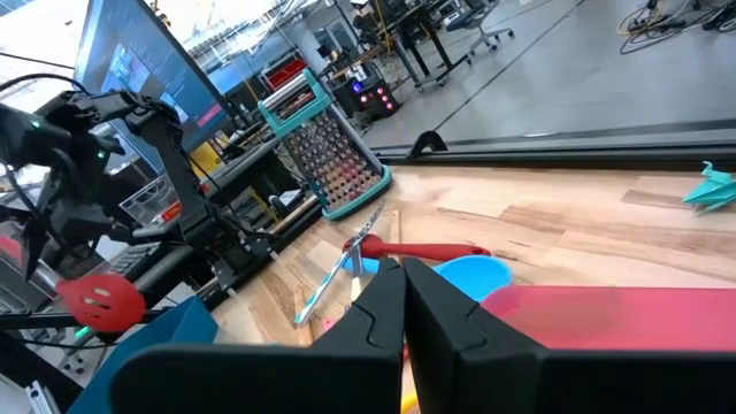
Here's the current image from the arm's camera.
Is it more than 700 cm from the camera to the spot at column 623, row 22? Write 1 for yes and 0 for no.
0

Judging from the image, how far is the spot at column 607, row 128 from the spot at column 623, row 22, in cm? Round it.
Approx. 177 cm.

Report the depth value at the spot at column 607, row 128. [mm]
Approx. 2007 mm.

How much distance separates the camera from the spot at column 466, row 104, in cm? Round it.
Approx. 369 cm.

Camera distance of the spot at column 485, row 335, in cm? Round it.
Approx. 6 cm.

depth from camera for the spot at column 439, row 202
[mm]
Approx. 548 mm.

